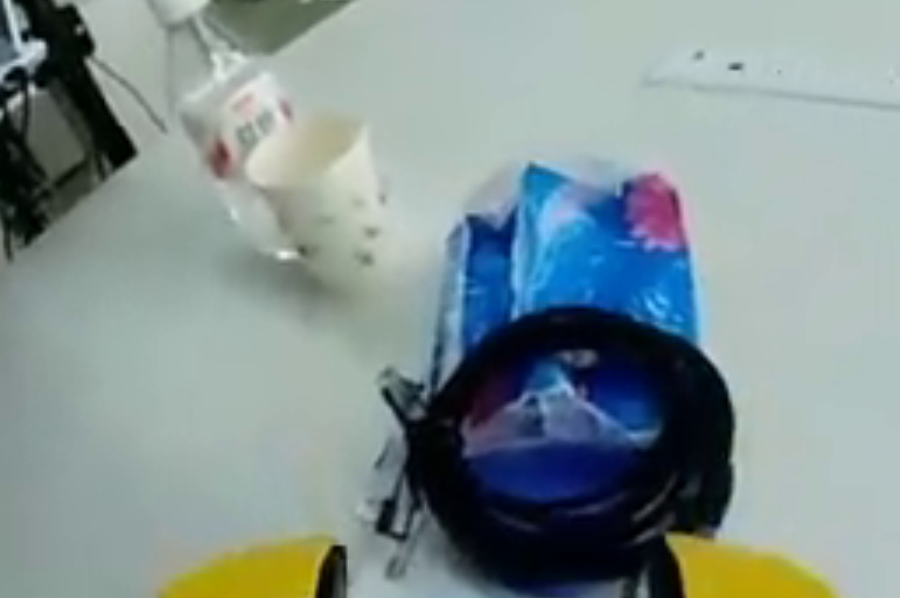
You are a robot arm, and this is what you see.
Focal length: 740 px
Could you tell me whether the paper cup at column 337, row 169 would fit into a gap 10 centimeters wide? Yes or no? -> yes
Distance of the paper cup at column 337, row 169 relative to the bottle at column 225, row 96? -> ~85 millimeters
